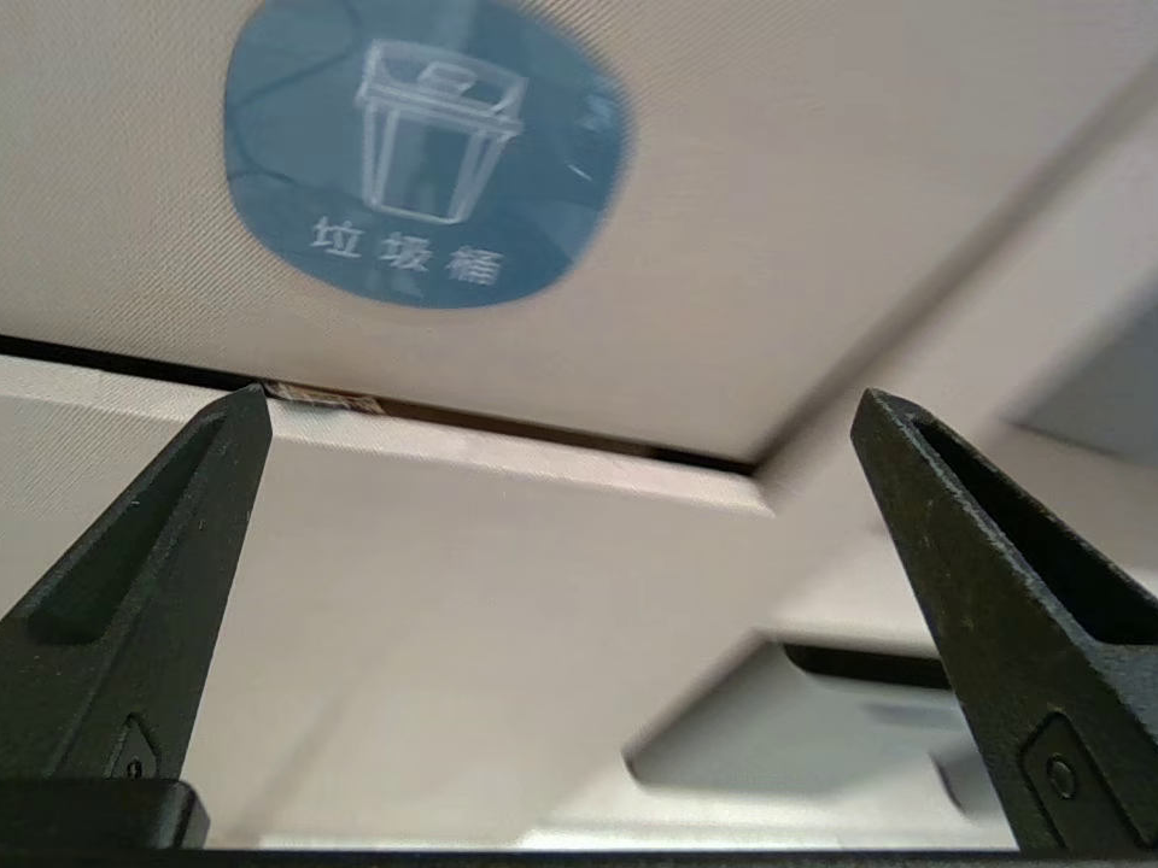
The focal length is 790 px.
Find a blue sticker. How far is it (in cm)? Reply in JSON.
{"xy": [425, 116], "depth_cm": 18.8}
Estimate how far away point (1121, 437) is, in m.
0.606
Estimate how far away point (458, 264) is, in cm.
22.5
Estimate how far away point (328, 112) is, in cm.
18.6
